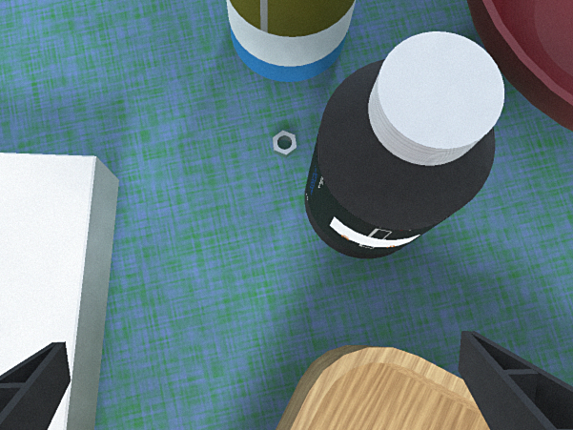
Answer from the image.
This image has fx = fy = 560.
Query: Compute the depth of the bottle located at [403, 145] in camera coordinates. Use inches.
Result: 5.4 inches.
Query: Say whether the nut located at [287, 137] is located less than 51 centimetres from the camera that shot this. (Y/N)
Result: Y.
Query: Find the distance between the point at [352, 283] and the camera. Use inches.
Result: 9.2 inches.
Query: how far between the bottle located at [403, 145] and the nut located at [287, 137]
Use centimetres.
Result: 11.1 centimetres.
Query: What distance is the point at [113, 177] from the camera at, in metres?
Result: 0.231 metres.
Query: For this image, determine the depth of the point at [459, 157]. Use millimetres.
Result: 147 millimetres.
